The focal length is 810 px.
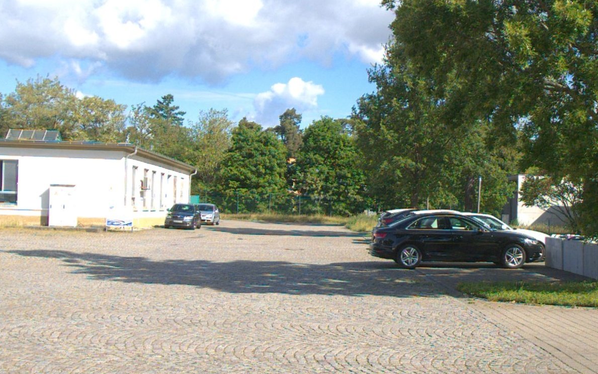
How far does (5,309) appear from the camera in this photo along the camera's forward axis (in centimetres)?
1154

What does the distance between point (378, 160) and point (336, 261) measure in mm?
21844

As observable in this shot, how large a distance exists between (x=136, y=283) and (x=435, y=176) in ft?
100

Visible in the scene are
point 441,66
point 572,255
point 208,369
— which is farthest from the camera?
point 572,255

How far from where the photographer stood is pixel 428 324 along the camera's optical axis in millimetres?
10762

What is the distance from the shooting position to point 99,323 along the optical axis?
1039 centimetres

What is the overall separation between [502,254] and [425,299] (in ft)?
26.8

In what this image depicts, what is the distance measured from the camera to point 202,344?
898cm

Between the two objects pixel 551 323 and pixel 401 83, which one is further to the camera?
pixel 401 83

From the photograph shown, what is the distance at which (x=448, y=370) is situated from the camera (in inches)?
306

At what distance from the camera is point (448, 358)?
333 inches

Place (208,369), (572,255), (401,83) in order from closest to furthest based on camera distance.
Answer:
(208,369), (572,255), (401,83)

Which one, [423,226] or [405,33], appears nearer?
[405,33]

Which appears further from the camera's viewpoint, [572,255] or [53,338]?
[572,255]

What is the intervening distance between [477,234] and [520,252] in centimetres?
127

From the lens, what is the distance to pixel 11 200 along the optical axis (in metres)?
46.1

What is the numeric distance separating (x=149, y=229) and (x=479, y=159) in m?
17.5

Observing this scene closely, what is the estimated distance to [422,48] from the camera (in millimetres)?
13893

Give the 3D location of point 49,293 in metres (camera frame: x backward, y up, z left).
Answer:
(-14.12, -1.74, 4.28)

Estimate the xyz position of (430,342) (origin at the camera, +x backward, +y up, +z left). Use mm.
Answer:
(-9300, -1710, -1526)

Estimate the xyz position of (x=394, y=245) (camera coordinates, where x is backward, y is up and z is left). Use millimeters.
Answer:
(-21719, -1488, -2570)

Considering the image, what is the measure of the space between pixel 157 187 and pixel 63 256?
26.9 meters

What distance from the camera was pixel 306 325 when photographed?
10.5 m
